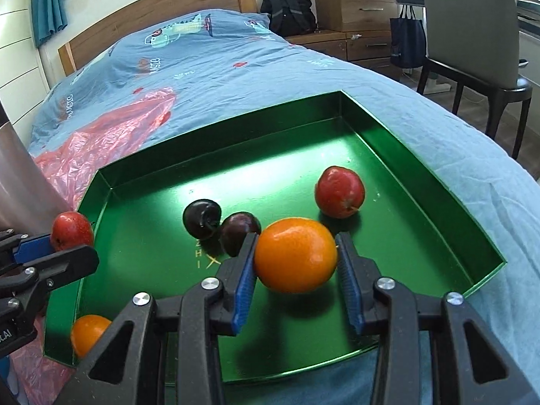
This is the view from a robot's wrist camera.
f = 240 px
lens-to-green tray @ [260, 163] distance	22 centimeters.
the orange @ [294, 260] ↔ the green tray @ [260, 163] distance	13 centimeters.
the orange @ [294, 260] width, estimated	4 centimeters.
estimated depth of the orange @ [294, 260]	9 centimeters.
